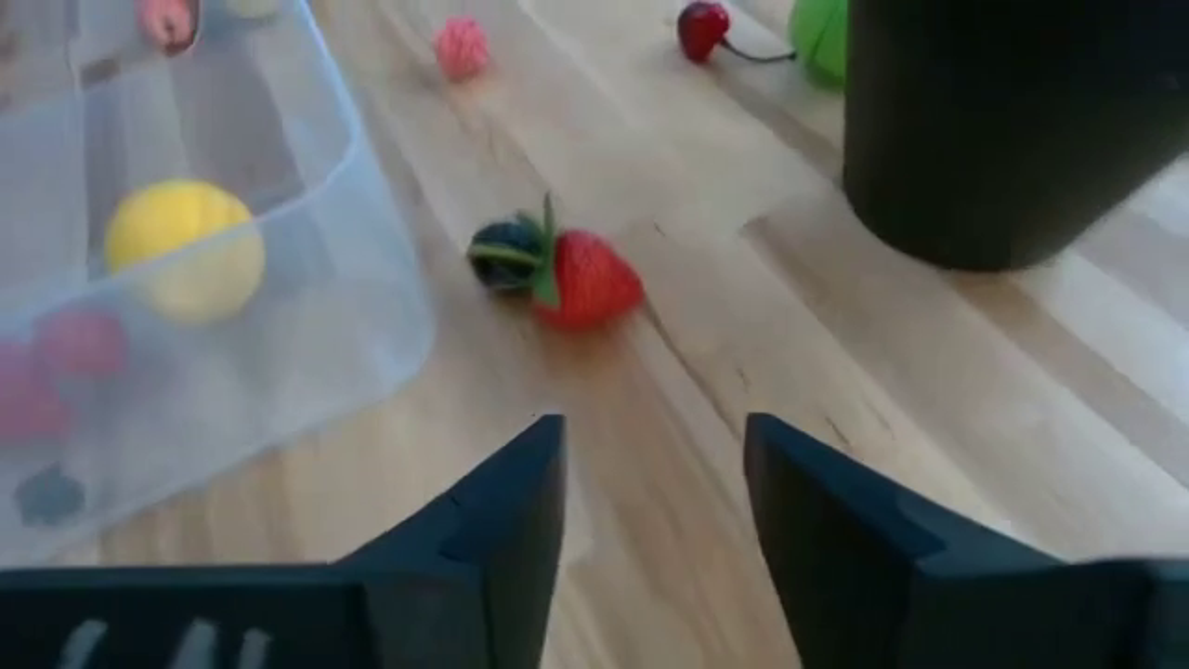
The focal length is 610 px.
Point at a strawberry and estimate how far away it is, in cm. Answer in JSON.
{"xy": [563, 268], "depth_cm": 19.3}
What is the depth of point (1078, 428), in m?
0.17
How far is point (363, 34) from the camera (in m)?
0.32
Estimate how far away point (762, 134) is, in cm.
25.3
